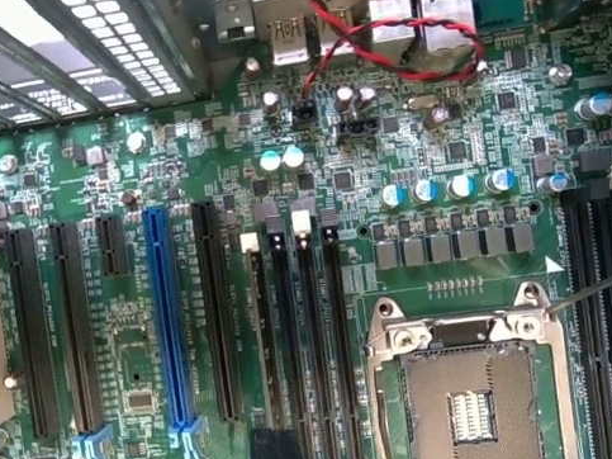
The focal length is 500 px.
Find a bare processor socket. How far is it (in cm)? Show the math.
Location: (469, 407)
Endpoints: (371, 420), (573, 398)
Size in pixels = sqrt((573 - 371)^2 + (420 - 398)^2) = 203 px
True size ≈ 7.9 cm
Distance from the camera = focal length * true size / size in pixels = 500 * 7.9 / 203 = 19.5 cm
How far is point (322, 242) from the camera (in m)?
0.20
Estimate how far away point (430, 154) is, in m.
0.20
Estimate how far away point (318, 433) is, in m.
0.20
